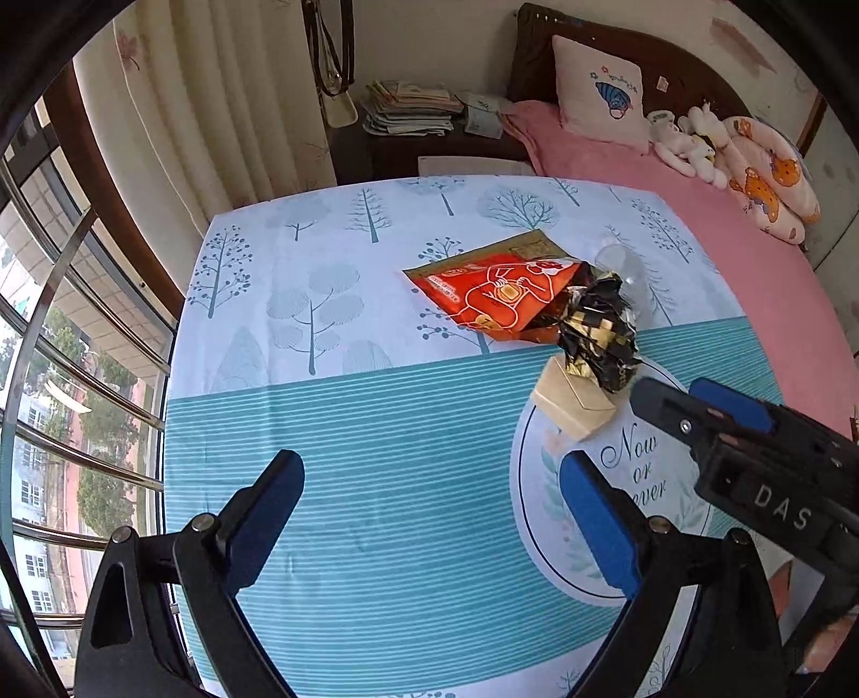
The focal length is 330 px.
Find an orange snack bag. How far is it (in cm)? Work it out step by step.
Location: (496, 291)
Opposite edges: (421, 290), (557, 293)
Size in the image = √((557 - 421)² + (293 - 290)²) = 136 px
Real size ≈ 10.2 cm
Depth = focal length × real size / size in the image = 330 × 10.2 / 136 = 24.7 cm
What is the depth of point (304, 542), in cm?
17.5
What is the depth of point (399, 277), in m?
0.27
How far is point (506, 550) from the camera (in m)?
0.18
